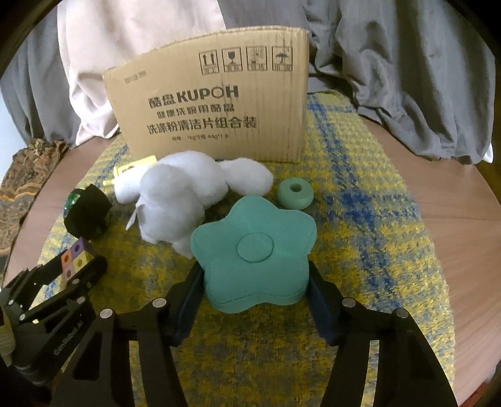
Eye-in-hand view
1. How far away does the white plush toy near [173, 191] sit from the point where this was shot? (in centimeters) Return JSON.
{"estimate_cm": 12.4}
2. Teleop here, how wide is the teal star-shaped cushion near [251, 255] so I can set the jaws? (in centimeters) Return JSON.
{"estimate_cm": 6.8}
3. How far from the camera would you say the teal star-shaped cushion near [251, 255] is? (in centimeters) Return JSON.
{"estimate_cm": 10.4}
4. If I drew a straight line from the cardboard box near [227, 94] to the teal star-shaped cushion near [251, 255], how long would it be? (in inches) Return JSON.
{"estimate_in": 5.7}
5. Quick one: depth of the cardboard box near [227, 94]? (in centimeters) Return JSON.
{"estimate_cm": 15.5}
